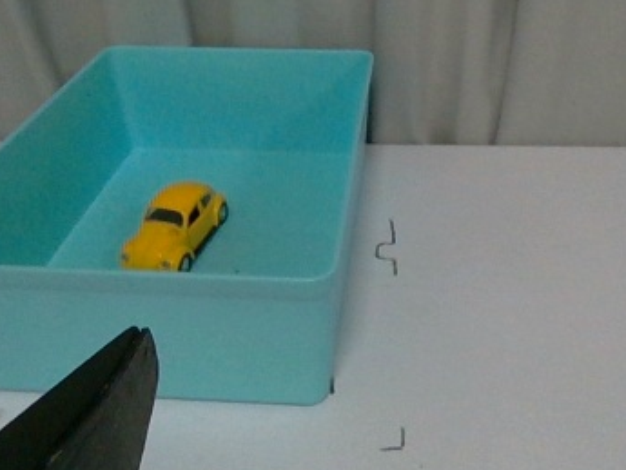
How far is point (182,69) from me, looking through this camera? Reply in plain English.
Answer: It's roughly 60.3 cm from the lens.
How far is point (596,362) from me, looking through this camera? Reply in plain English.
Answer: It's roughly 44.5 cm from the lens.
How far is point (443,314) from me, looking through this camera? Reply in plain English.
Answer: It's roughly 48.6 cm from the lens.
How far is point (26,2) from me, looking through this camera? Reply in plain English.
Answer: It's roughly 57.8 cm from the lens.
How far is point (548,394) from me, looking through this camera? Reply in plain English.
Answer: It's roughly 42.5 cm from the lens.
